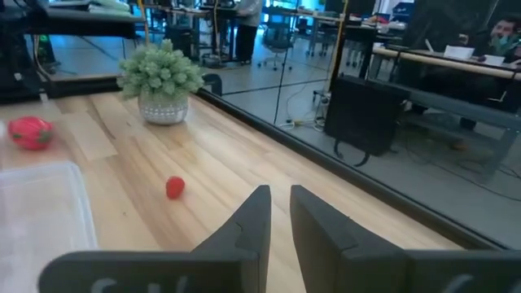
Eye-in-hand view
Report the distance the red fruit at [29, 129] lies ahead of the fingertips along the gripper's heading. Use centimetres.
Answer: 26.5
Estimate the left/right move needed to align the gripper with the red fruit at [29, 129]. Use centimetres. Count right as positive.
Answer: -34.0
